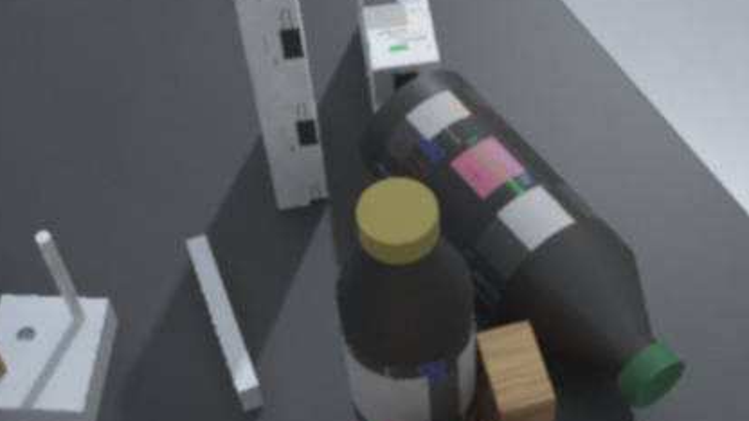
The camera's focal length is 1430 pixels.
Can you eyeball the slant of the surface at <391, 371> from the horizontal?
90°
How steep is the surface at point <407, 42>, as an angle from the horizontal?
0°
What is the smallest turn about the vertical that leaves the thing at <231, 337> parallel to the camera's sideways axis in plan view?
71°
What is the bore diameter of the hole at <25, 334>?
0.009 m
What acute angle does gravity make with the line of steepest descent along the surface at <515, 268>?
46°
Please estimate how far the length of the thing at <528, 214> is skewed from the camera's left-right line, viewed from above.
56°
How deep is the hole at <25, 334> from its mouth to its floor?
0.004 m
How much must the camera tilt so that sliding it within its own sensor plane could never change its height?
36°
